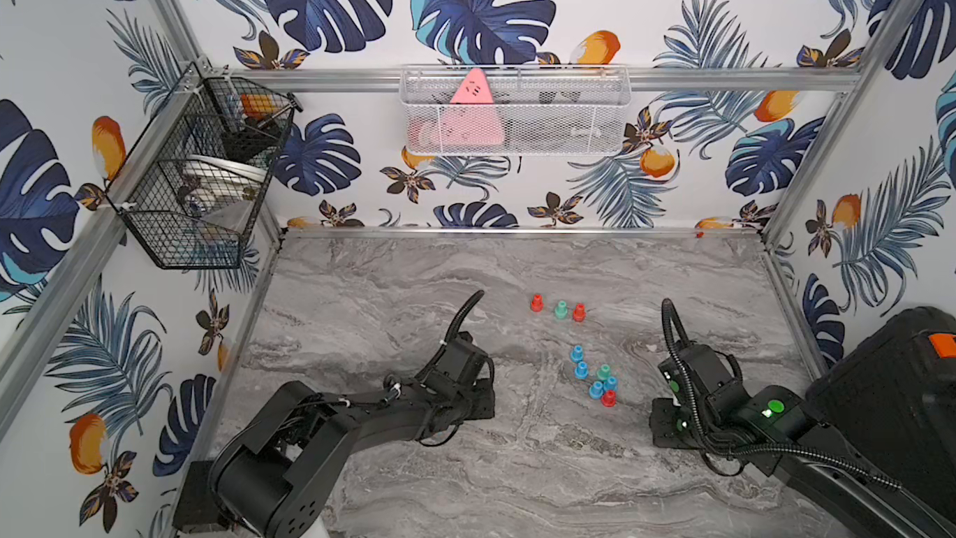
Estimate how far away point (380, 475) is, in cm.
88.4
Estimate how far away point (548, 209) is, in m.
1.244
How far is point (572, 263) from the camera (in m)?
1.189
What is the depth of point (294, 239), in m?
1.246
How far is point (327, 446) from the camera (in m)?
0.479
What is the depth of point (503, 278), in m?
1.160
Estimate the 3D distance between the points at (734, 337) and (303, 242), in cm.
97.9
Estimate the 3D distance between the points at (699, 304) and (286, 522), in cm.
92.0
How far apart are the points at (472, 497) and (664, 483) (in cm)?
32.3
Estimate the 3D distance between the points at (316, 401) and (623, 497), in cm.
56.7
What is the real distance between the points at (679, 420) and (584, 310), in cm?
42.7
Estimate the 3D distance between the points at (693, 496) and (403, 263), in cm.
74.7
